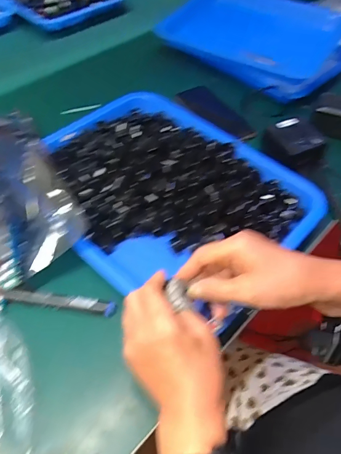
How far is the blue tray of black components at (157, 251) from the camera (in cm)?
50.4
